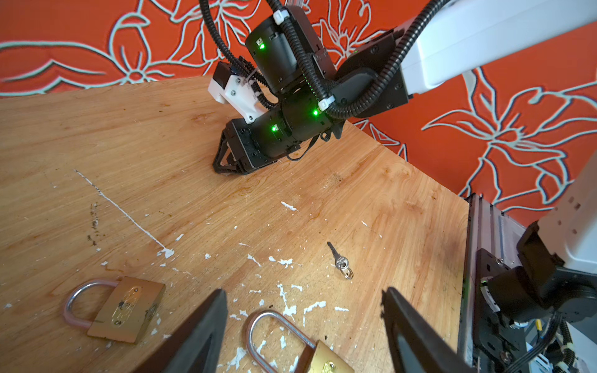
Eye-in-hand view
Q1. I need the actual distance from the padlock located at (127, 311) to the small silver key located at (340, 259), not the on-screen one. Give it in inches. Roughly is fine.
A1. 10 in.

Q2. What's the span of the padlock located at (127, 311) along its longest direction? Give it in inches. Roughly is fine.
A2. 3 in.

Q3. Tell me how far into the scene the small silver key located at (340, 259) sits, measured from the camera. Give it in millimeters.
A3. 312 mm.

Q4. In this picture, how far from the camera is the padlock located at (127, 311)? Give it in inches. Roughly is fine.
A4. 8 in.

